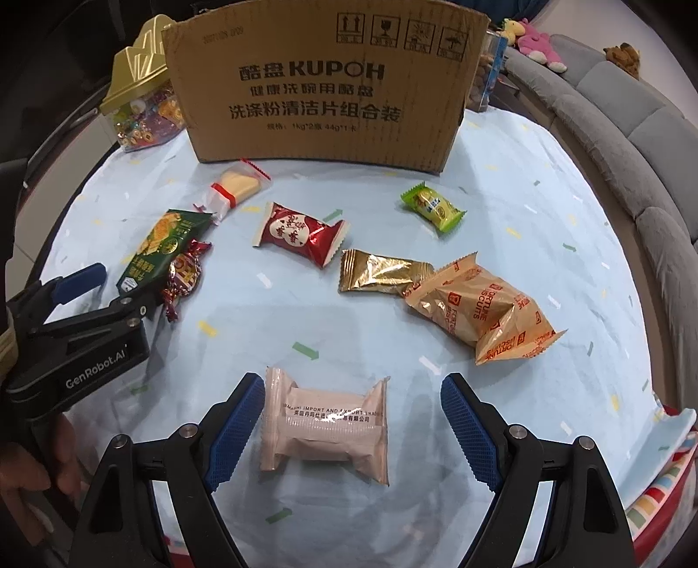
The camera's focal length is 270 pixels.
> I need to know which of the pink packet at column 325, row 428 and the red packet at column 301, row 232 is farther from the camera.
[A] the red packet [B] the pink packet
A
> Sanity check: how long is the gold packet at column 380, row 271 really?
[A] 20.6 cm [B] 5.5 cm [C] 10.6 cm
B
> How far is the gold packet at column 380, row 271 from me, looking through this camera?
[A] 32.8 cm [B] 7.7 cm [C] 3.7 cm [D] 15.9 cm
D
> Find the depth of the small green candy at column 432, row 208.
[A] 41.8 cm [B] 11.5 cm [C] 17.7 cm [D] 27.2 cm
C
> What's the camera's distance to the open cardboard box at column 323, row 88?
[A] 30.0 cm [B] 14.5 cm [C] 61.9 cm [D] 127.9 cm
B
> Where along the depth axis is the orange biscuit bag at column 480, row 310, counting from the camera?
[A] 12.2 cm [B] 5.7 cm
A
